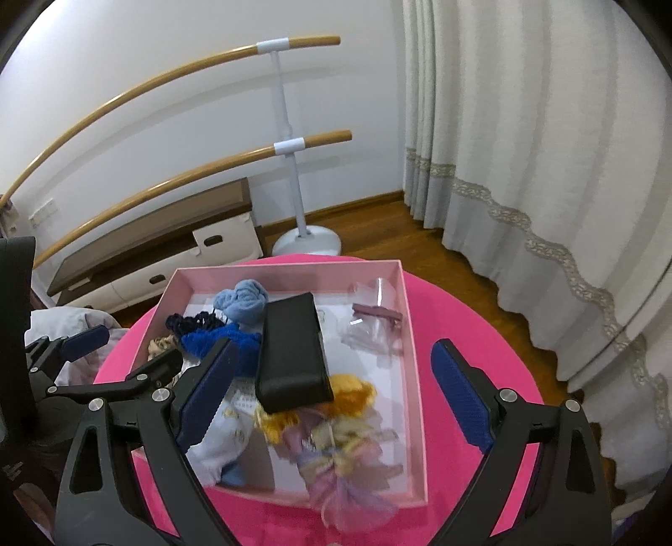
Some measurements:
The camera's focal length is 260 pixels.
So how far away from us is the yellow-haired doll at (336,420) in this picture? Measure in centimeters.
16.5 cm.
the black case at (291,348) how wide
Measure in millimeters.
50 mm.
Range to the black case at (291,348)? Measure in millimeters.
193 mm.
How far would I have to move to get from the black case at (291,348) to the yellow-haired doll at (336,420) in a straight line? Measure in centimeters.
6.5 cm.
